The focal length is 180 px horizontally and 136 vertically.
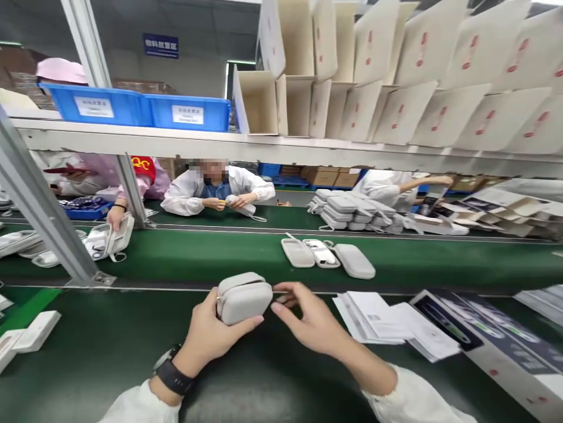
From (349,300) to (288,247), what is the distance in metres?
0.277

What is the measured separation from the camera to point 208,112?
0.928 feet

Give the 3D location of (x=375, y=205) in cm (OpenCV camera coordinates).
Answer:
(43.3, -4.0, 103.1)

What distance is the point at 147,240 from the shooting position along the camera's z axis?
2.093ft

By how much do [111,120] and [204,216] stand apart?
0.705 meters

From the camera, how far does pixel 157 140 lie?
10.12 inches

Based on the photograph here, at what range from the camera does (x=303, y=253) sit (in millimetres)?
712

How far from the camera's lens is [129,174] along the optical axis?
51.1 cm

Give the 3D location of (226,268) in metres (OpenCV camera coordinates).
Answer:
(-0.187, 0.258, 0.595)

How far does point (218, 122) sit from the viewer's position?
0.960ft

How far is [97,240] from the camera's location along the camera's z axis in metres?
0.475

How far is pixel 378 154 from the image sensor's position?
1.205 feet

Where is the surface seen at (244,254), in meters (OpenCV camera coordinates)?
(-0.135, 0.206, 0.654)

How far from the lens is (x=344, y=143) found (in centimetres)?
33.5

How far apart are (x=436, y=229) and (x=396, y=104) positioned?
1.111 metres

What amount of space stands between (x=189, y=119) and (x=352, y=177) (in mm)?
4068

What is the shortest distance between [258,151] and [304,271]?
0.546 meters
